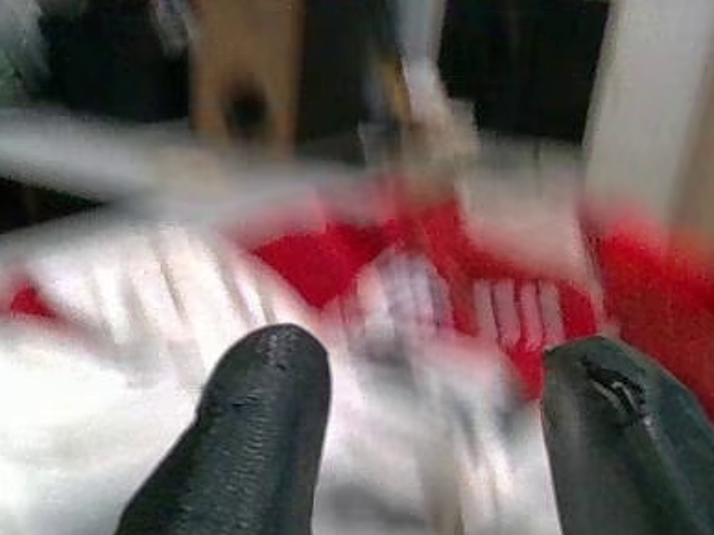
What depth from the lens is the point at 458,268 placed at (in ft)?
1.885

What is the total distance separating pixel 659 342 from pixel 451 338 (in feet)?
0.473

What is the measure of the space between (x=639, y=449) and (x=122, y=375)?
1.407 ft

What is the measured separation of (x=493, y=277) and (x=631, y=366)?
482 mm

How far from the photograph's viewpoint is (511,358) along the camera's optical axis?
46.5 centimetres

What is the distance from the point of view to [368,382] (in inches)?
16.15

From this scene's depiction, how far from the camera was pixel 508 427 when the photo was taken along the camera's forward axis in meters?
0.395

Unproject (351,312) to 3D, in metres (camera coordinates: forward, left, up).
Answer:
(0.564, 0.005, -0.035)

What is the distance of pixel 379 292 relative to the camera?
57.1cm

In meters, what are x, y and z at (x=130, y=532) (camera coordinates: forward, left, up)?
(0.064, 0.020, -0.023)

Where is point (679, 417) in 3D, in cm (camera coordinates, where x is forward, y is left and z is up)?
(7.3, -3.2, -1.5)

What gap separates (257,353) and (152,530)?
3.0cm

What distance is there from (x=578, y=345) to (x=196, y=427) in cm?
4.6

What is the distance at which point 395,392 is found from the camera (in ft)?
1.317

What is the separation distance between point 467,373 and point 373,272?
179mm

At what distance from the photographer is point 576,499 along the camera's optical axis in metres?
0.085

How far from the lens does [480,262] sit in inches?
22.33

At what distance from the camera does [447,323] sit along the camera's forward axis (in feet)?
1.686
